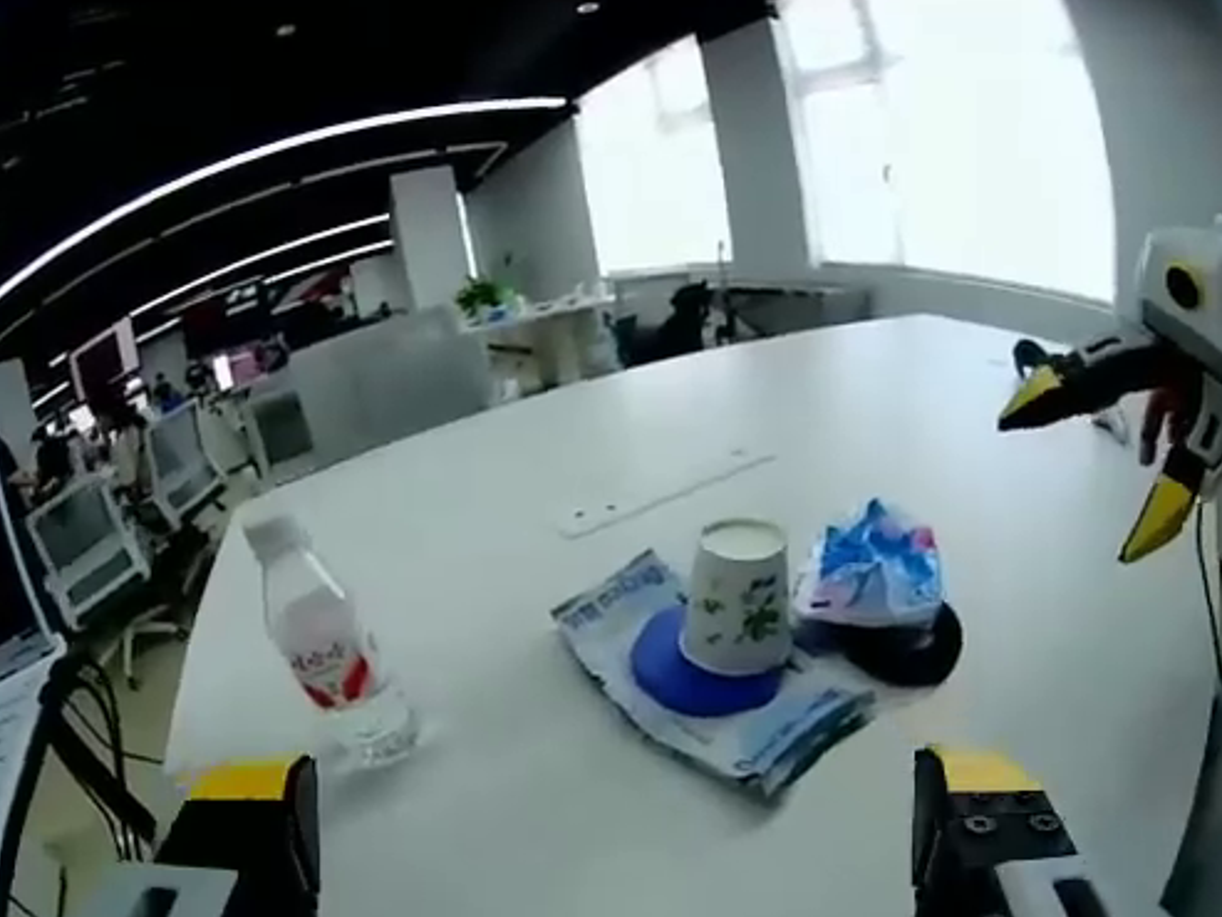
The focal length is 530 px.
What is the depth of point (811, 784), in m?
0.246
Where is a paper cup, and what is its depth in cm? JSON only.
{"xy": [737, 608], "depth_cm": 29.1}
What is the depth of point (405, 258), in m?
4.782
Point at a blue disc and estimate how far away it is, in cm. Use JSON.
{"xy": [687, 690], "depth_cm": 31.0}
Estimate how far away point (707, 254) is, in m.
3.148
